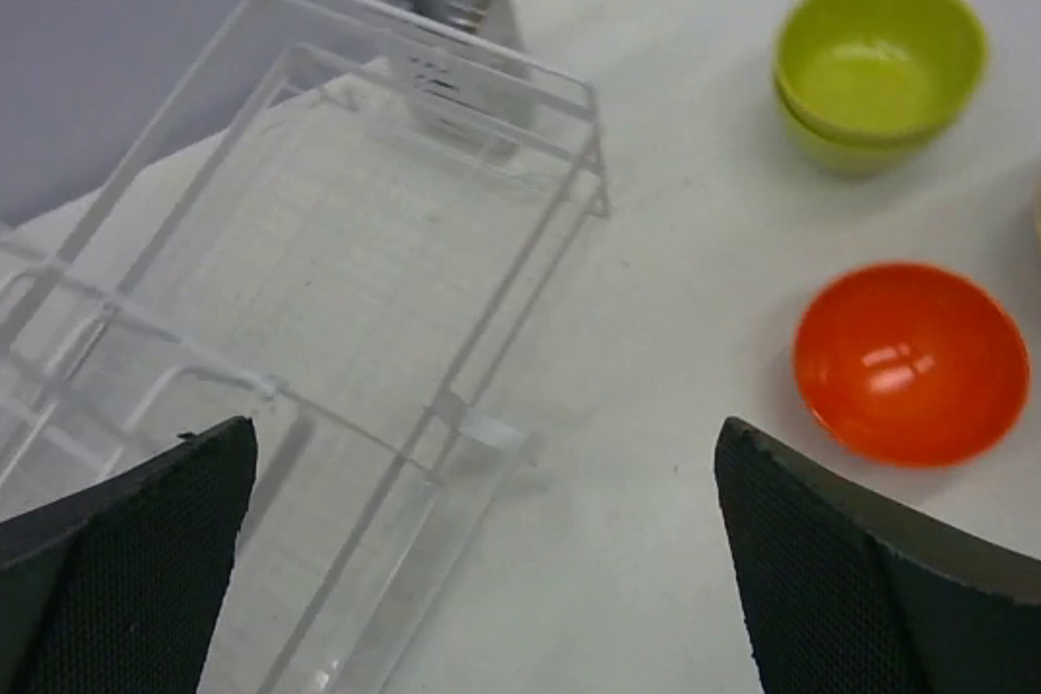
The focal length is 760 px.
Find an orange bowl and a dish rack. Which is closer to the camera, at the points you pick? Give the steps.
Orange bowl: at (909, 362), depth ≈ 42.0 cm
Dish rack: at (327, 273), depth ≈ 53.9 cm
Compare the depths: 42.0 < 53.9
Closer: orange bowl
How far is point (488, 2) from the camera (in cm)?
43.7
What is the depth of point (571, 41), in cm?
57.0
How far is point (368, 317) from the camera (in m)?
0.52
